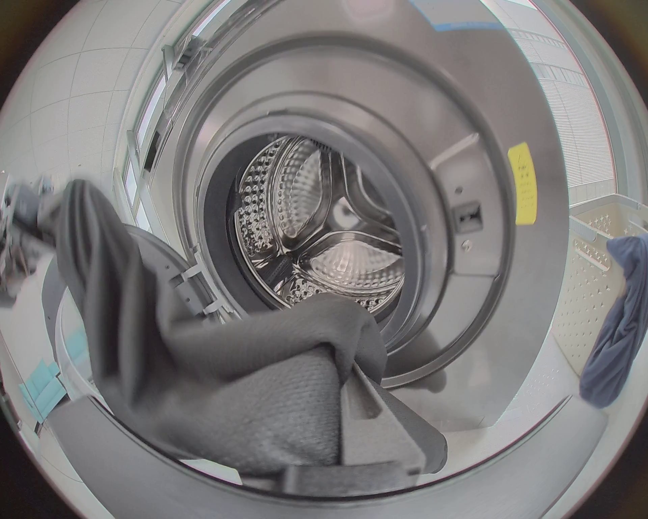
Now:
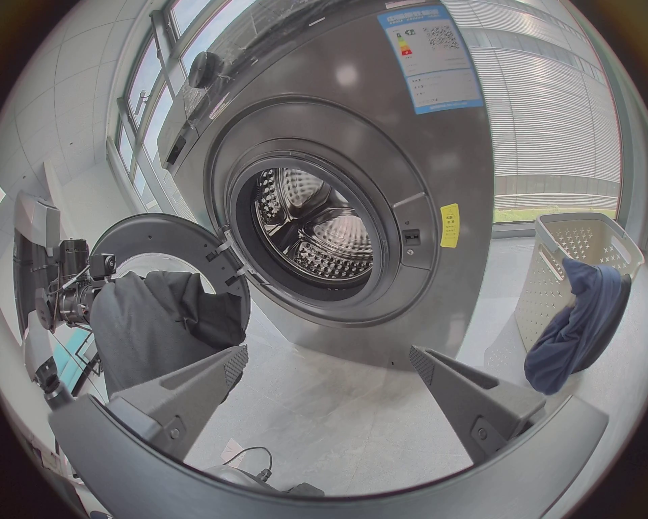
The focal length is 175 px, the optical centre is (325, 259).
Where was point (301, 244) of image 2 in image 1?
[296, 281]
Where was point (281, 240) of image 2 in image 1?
[270, 275]
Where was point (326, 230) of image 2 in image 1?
[325, 265]
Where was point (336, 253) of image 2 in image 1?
[338, 291]
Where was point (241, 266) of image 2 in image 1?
[213, 300]
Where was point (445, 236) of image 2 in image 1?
[521, 203]
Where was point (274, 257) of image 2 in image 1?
[257, 290]
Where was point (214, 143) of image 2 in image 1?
[188, 129]
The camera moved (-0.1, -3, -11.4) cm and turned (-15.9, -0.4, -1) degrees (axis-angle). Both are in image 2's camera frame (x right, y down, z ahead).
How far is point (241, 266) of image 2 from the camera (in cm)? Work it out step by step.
In image 1: (213, 300)
Lens distortion: too large to triangulate
Depth by eye ≈ 42.1 cm
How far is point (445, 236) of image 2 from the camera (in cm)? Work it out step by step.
In image 1: (521, 203)
Lens distortion: too large to triangulate
Depth by eye ≈ 17.9 cm
